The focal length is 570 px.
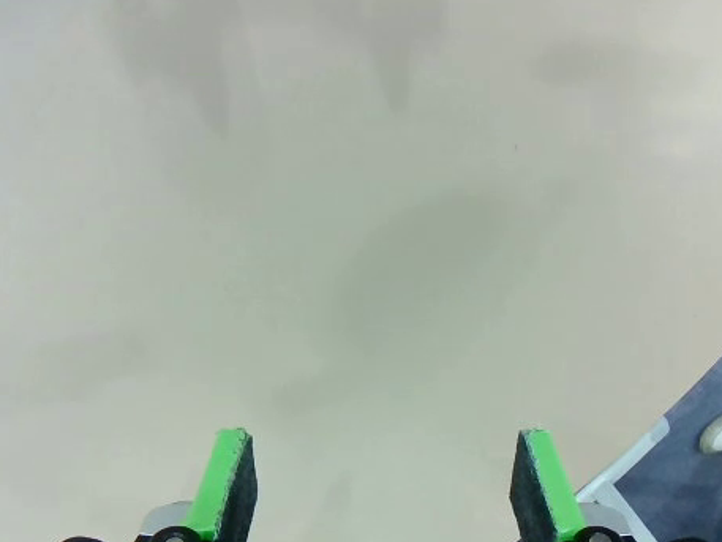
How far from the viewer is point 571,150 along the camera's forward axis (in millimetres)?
262

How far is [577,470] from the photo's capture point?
0.306 m

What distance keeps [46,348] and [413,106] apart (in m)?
0.214

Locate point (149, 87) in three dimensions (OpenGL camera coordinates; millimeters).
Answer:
(-95, 83, -236)

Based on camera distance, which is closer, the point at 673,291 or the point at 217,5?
the point at 217,5

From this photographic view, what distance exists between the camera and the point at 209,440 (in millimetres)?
277

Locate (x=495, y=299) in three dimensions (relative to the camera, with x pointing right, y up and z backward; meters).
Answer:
(0.066, -0.014, -0.276)

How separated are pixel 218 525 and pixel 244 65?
0.655 feet

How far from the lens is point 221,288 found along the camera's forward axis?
0.855 ft

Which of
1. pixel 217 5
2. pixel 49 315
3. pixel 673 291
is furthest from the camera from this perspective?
pixel 673 291

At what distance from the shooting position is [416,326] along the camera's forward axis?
0.901 feet

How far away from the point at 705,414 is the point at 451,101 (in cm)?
147.8

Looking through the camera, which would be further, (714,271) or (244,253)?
(714,271)

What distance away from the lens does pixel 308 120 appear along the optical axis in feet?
0.810

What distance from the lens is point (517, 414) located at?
0.292m

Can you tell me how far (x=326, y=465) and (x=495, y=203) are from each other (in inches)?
6.29

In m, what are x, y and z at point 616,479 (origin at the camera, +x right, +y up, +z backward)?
(0.679, -0.547, -1.334)

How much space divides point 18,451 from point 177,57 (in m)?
0.225

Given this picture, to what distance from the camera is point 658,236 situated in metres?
0.277

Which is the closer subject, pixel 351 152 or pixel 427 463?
pixel 351 152

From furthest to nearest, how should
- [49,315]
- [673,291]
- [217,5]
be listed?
1. [673,291]
2. [49,315]
3. [217,5]

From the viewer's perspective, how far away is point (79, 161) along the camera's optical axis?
23.9cm

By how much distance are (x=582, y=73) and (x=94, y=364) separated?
0.280 metres
